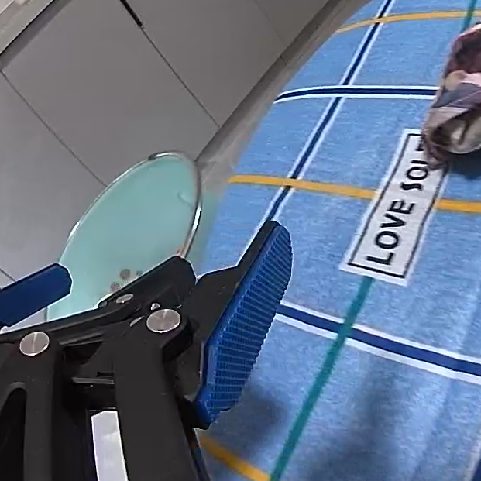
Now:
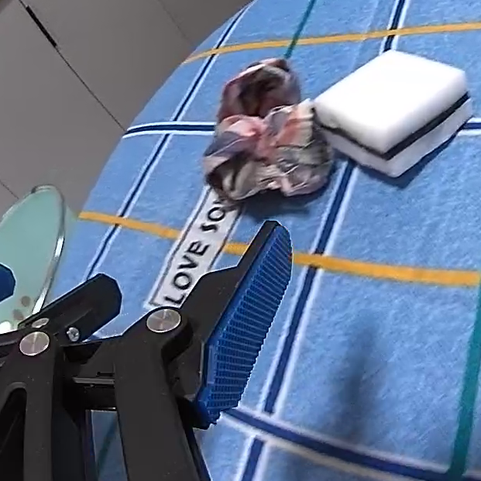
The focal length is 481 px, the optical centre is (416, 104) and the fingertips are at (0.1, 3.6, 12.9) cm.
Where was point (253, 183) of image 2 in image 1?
out of view
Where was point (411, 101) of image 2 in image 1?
out of view
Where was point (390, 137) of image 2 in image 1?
out of view
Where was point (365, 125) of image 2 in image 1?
out of view
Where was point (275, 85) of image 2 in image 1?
out of view
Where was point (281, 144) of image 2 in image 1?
out of view
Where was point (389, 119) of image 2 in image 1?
out of view
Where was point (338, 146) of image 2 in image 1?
out of view
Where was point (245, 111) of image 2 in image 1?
[461, 68]
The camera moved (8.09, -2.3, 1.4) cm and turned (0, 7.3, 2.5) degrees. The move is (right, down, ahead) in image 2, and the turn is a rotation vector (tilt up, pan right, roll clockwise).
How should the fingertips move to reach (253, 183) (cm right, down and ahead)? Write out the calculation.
In image 1: out of view, so can't triangulate
Depth ≈ 21.1 cm
Right of the camera ≈ -7.5 cm
Down from the camera ≈ 3.6 cm
From the fingertips = (right, down, depth) - fingertips = (-7.5, 3.6, 21.1) - (0.1, 3.6, 12.9) = (-7.6, 0.0, 8.2) cm
If I closed now, would that point be between the fingertips? no
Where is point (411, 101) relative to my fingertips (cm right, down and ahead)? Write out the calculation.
In image 1: out of view, so can't triangulate
Depth ≈ 21.3 cm
Right of the camera = (x - centre x) · depth / focal length = (411 - 416) · 21.3 / 481 = -0.2 cm
Down from the camera = (y - centre y) · depth / focal length = (101 - 104) · 21.3 / 481 = -0.1 cm
From the fingertips = (right, down, depth) - fingertips = (-0.2, -0.1, 21.3) - (0.1, 3.6, 12.9) = (-0.3, -3.7, 8.4) cm
If I closed now, would that point be between the fingertips? no
